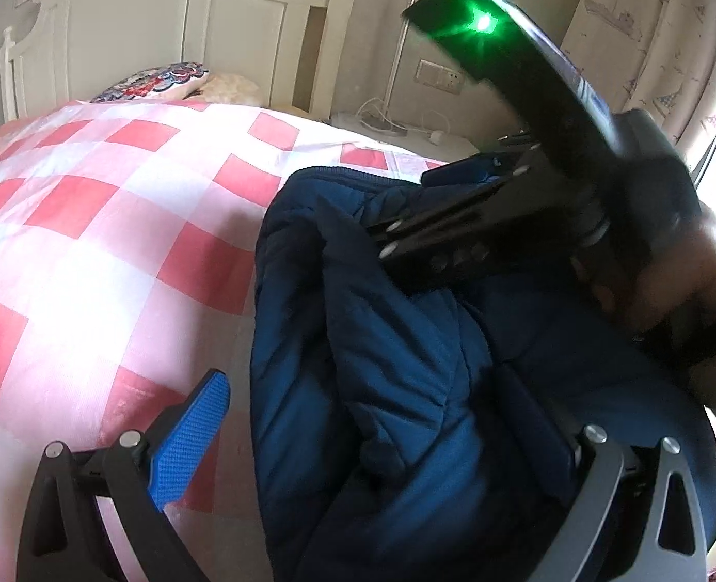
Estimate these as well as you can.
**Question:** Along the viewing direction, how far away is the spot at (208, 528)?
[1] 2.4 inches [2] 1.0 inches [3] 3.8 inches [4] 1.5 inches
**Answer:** 3

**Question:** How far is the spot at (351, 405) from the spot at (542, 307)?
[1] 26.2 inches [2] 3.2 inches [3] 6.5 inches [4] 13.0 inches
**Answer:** 2

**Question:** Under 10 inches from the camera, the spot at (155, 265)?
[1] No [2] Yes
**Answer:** 2

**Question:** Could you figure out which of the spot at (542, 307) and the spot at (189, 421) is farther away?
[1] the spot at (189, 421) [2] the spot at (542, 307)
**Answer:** 2

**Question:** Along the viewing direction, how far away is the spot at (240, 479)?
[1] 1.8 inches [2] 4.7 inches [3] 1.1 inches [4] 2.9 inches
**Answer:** 2

